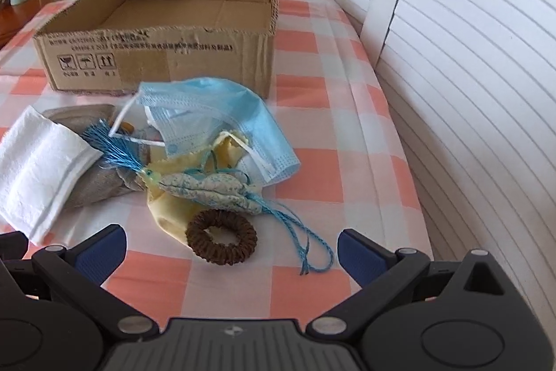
If you walked around to the far side and faced the camera, would the brown scrunchie be on your left or right relative to the blue tassel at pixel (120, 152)?
A: right
B: left
-> B
If a cursor that belongs on the blue tassel sat on the brown scrunchie instead, which way would it be off, left or right?
A: right
B: left
-> A
If I poke the grey cloth at pixel (98, 184) on its left side, will it slide toward the centre of the photo?
A: yes
B: no
-> A
Between the grey cloth at pixel (98, 184) and the image centre, which has the larger pixel x-coordinate, the centre or the object?
A: the centre
B: the object
-> A
